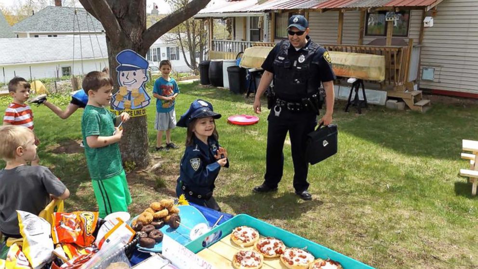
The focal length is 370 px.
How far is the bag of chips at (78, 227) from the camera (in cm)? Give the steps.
Edges: (52, 226), (97, 226)
Physical span ~ 27.7 cm
Span in the image = 97 - 52 = 45 px
Distance from the camera = focal length * physical span / span in the image = 370 * 27.7 / 45 = 227.8 cm
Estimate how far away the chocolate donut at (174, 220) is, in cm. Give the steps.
Edges: (174, 213), (174, 229)
Physical span ~ 10.6 cm
Span in the image = 229 - 213 = 16 px
Distance from the camera = focal length * physical span / span in the image = 370 * 10.6 / 16 = 245.1 cm
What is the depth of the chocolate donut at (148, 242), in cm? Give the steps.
Edges: (139, 241), (155, 243)
Physical span ~ 10.4 cm
Span in the image = sqrt((155 - 139)**2 + (243 - 241)**2) = 16 px
Distance from the camera = focal length * physical span / span in the image = 370 * 10.4 / 16 = 240.5 cm
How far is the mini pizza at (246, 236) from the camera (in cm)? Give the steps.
Edges: (230, 236), (259, 236)
Physical span ~ 18.3 cm
Span in the image = 259 - 230 = 29 px
Distance from the camera = focal length * physical span / span in the image = 370 * 18.3 / 29 = 233.5 cm
